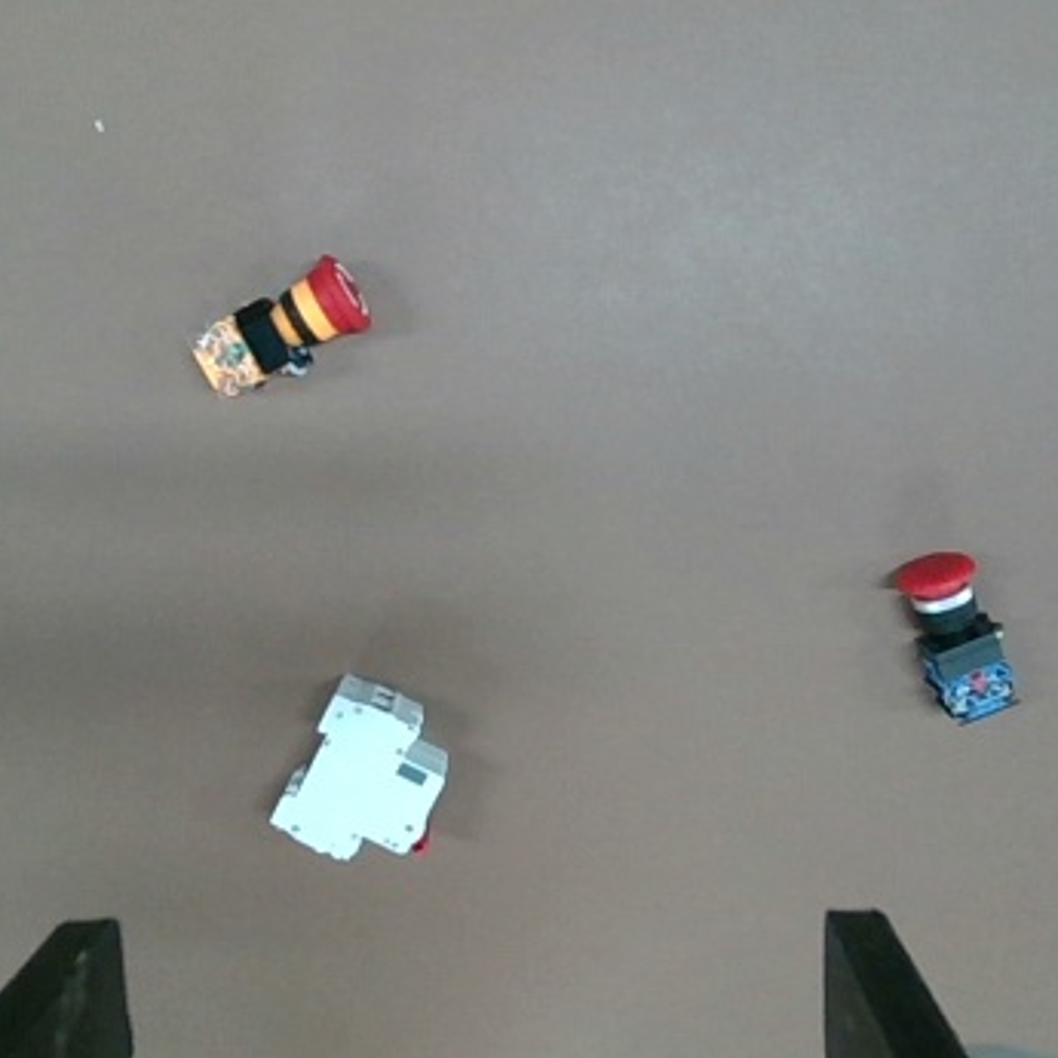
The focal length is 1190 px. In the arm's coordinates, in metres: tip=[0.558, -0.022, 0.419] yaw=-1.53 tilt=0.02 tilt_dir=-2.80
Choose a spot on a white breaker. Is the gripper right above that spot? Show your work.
White breaker: pixel (372, 783)
Where the gripper would land: (516, 508)
Offset right in the picture ~ -0.070 m
Offset up in the picture ~ -0.126 m
Picture right, in the arm's axes = (cos(yaw), sin(yaw)) = (cos(-1.53), sin(-1.53)) = (0.041, -0.999)
Picture up, in the arm's axes = (-sin(yaw), cos(yaw)) = (0.999, 0.041)
Move = offset right * picture right + offset up * picture up = -0.070 * (0.041, -0.999) + (-0.126) * (0.999, 0.041) = (-0.129, 0.065) m
Goal = tip + move = (0.558, -0.022) + (-0.129, 0.065) = (0.429, 0.043) m
Length of the move = sqrt((-0.129)**2 + 0.065**2) = 0.144 m
Lined up (within 0.02 m)? 0.144 >= 0.02, so no
